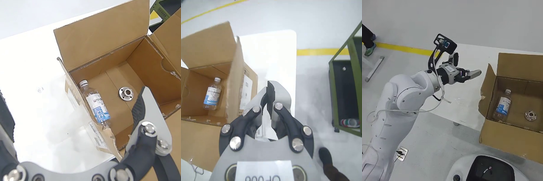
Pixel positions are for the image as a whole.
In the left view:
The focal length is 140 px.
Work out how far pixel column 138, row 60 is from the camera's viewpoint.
Approx. 56.3 centimeters.
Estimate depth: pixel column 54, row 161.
Approx. 45.8 centimeters.
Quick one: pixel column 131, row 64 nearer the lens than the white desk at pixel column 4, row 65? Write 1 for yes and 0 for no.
0
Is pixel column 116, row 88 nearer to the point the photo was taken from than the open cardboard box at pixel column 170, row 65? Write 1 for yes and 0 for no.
0
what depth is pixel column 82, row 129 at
Approx. 51.0 centimeters.
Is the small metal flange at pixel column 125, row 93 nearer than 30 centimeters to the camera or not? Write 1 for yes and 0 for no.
0
